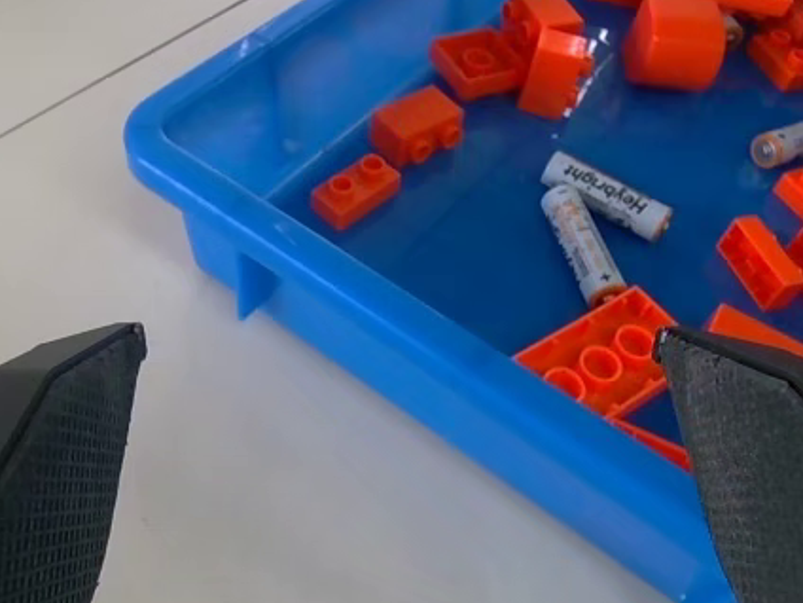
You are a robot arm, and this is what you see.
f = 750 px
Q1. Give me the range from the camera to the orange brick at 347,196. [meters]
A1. 0.245 meters

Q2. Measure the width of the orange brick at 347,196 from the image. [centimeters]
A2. 1.6 centimeters

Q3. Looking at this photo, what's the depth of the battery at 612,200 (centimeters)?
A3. 25.4 centimeters

